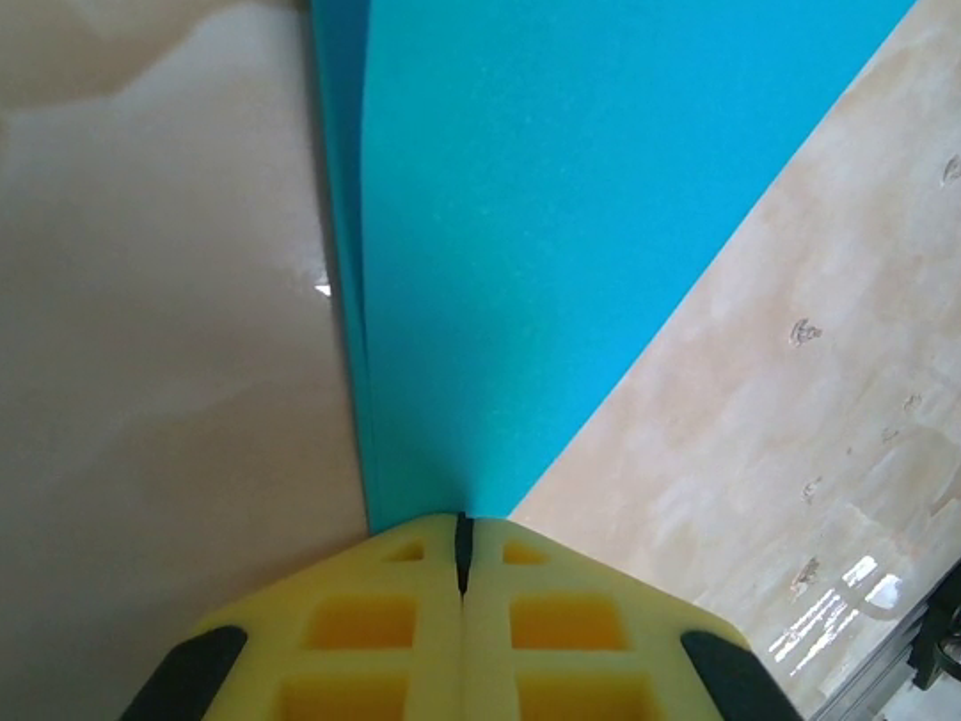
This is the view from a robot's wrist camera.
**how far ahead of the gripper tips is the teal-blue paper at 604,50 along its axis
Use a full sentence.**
The axial distance from the jaws to the teal-blue paper at 604,50 is 0.9 cm.

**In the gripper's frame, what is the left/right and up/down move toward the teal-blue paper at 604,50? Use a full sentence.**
The alignment correction needed for the teal-blue paper at 604,50 in the gripper frame is 1.5 cm right and 6.3 cm up.

